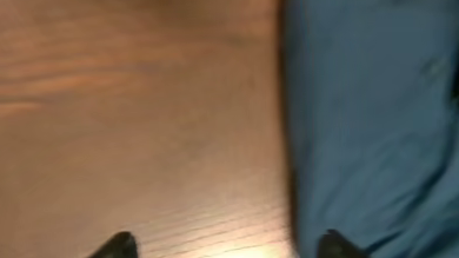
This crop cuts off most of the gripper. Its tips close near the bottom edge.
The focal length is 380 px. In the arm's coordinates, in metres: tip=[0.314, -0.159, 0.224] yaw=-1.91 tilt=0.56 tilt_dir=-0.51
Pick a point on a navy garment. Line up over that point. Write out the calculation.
Navy garment: at (451, 200)
Where the gripper would land: (197, 179)
Error right in the image ≈ 0.235 m
Error up in the image ≈ -0.019 m
Image right, in the arm's axes = (cos(yaw), sin(yaw)) = (cos(-1.91), sin(-1.91)) = (-0.333, -0.943)
Image up, in the arm's axes = (-sin(yaw), cos(yaw)) = (0.943, -0.333)
Move = error right · image right + error up · image up = 0.235 · (-0.333, -0.943) + (-0.019) · (0.943, -0.333) = (-0.096, -0.215) m
Target = tip + move = (0.314, -0.159) + (-0.096, -0.215) = (0.218, -0.374) m
Length of the move = √((-0.096)² + (-0.215)²) = 0.235 m
Lined up already (within 0.02 m)? 0.235 ≥ 0.02, so no
